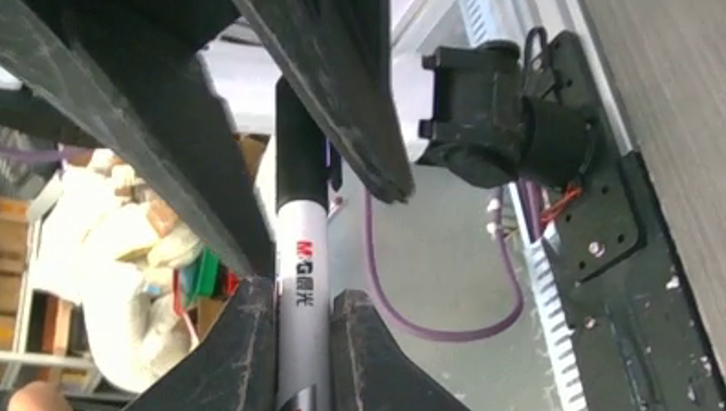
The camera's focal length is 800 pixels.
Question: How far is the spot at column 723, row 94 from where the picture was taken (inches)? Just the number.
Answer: 20.2

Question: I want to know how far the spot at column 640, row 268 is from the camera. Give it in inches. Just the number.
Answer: 21.5

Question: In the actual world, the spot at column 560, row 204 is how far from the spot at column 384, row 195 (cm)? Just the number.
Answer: 47.3

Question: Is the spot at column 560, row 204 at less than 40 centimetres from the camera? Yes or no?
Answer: no

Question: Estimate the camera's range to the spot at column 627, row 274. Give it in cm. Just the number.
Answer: 55.6

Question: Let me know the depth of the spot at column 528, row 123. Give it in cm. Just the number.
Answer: 56.5

